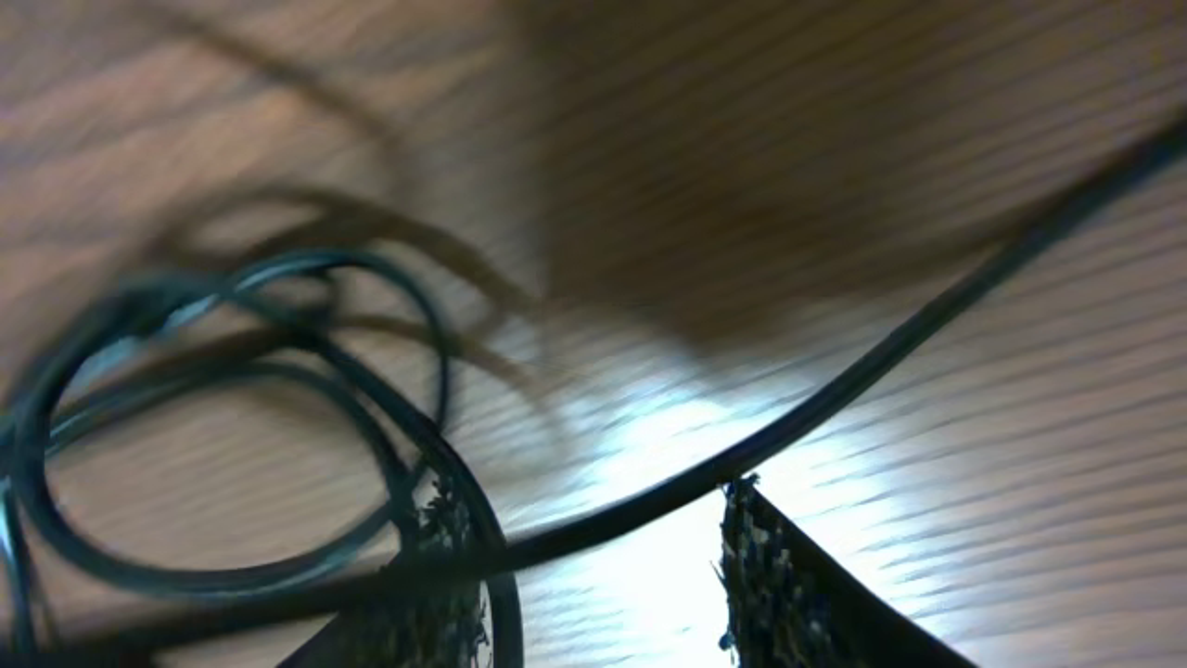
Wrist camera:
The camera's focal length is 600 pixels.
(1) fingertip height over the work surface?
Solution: 0.038 metres.
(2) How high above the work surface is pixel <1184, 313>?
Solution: 0.000 metres.
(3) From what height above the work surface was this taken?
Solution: 0.121 metres.
